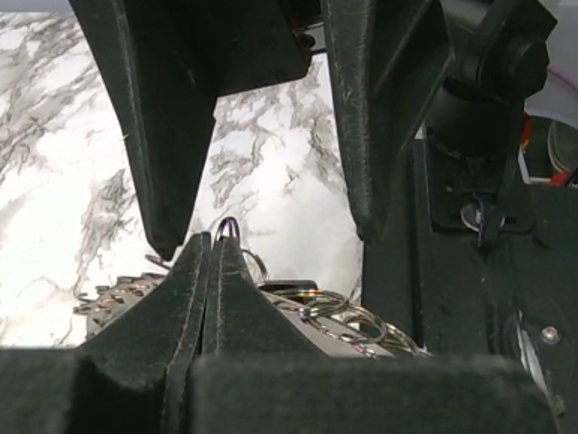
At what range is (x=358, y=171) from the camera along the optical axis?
14.9cm

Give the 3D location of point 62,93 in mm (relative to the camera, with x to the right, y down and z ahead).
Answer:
(-236, -128, 587)

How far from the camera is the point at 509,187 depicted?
0.450 metres

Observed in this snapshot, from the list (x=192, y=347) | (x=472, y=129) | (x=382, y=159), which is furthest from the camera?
(x=472, y=129)

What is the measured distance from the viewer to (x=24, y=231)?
450 mm

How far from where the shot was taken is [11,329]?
38.5 cm

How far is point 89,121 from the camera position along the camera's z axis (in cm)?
55.0

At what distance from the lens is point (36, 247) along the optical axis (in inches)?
17.18

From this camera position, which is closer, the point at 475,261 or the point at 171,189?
the point at 171,189

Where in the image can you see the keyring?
(349, 318)

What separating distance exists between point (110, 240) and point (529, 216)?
310 millimetres

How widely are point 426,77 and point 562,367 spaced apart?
0.247 m

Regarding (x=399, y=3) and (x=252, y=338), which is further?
(x=399, y=3)

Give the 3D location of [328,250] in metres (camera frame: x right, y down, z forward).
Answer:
(0.028, 0.024, 0.429)

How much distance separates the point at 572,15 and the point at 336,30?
61.3 cm

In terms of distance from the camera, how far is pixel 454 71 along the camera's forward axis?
0.408m

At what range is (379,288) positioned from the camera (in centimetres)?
40.7
